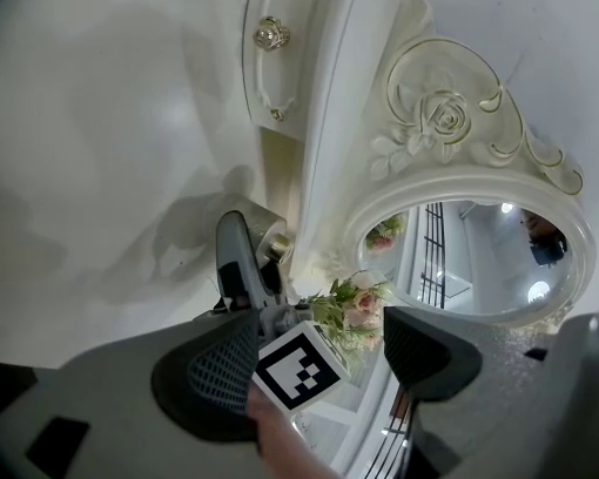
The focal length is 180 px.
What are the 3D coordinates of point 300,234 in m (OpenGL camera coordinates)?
(0.001, 0.008, -0.254)

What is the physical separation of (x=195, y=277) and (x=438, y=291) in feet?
16.82

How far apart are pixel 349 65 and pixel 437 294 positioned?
5140 millimetres

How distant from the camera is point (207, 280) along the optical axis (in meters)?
0.26

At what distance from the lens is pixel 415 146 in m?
0.18

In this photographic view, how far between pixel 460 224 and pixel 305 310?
593.1 centimetres

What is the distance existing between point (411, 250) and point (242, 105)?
4.20m

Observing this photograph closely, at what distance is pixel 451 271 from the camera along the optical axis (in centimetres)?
357.3

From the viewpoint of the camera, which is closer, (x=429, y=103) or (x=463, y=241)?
(x=429, y=103)

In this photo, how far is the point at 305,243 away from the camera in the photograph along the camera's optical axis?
322 millimetres

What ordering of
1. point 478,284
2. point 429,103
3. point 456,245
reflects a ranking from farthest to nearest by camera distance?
point 456,245, point 478,284, point 429,103

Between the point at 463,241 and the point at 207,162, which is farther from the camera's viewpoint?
the point at 463,241

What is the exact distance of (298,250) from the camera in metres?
0.31

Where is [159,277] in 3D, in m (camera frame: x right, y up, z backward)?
(-0.151, -0.043, -0.167)

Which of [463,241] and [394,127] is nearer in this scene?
[394,127]

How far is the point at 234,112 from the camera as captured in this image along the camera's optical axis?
0.14 metres

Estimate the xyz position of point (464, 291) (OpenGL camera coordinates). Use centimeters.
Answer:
(425.3, -147.7, -344.8)

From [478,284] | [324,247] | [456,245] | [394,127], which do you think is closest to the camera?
[394,127]

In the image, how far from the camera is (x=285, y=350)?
0.12m

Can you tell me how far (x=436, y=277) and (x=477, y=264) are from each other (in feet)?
4.17

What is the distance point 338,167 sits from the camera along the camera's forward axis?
23.5 cm

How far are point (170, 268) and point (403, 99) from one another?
325mm

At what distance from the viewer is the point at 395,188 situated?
23.1 cm
